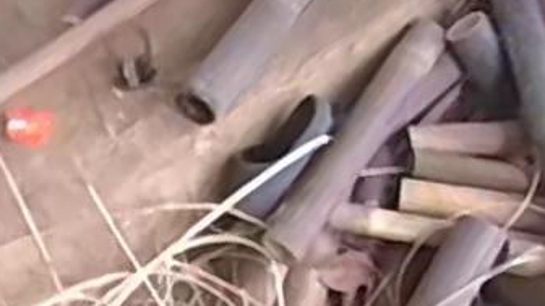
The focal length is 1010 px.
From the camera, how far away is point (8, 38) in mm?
1668

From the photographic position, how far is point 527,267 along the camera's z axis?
156.3 centimetres

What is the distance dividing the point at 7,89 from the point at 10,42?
0.085 meters

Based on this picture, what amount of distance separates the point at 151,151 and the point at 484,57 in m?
0.593

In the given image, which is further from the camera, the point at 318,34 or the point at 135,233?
the point at 318,34

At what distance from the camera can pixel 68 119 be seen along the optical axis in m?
1.631

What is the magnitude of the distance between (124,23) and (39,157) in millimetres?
267

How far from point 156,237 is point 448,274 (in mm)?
461

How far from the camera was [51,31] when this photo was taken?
1663mm

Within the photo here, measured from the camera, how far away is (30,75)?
1.644 m

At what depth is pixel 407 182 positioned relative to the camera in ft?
5.424

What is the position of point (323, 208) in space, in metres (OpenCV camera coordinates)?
(0.083, 0.089, 1.629)

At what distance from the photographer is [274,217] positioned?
159.6cm

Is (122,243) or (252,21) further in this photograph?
(252,21)

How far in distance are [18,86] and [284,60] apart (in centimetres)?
43.8

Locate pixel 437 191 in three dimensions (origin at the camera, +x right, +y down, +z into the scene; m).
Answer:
(0.271, 0.064, 1.654)

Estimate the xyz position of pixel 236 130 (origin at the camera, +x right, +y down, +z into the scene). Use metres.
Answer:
(-0.057, -0.036, 1.593)

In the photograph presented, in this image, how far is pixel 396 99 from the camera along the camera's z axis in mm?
1738

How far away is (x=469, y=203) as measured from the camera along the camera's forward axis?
5.407 feet

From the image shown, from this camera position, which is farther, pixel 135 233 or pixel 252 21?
pixel 252 21

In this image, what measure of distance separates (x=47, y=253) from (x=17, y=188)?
107mm
